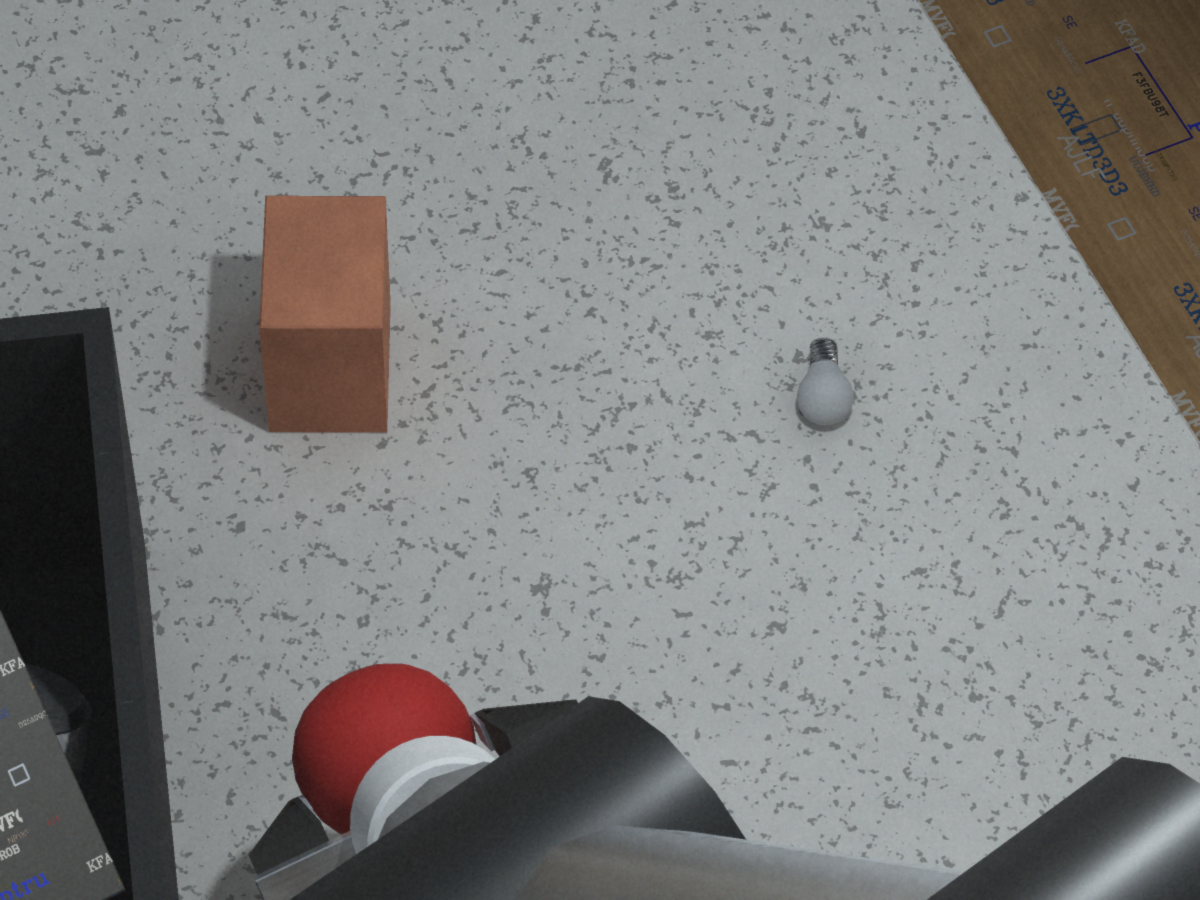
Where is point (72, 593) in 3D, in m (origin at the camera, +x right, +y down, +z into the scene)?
(-0.214, 0.058, 1.619)

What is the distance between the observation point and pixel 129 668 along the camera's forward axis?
1.41 metres

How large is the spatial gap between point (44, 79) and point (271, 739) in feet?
1.14

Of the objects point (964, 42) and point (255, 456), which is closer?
point (255, 456)

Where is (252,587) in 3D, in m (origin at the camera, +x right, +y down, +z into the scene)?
(-0.142, 0.056, 1.626)

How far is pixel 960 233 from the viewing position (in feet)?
5.67

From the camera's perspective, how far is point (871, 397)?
5.514ft

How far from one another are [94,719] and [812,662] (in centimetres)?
28.9

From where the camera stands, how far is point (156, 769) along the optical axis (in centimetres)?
144.1

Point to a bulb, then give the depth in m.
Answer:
[824, 386], 1.655 m

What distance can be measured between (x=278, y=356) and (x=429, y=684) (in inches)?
8.69

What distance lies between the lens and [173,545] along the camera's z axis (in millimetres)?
1636

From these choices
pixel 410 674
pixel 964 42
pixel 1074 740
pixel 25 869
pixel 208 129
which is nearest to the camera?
pixel 25 869

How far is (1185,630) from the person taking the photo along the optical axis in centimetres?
162.3

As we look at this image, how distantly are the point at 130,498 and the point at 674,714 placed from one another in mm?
246

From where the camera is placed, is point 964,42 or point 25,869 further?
point 964,42

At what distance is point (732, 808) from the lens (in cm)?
157.6

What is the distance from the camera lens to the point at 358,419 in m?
1.66
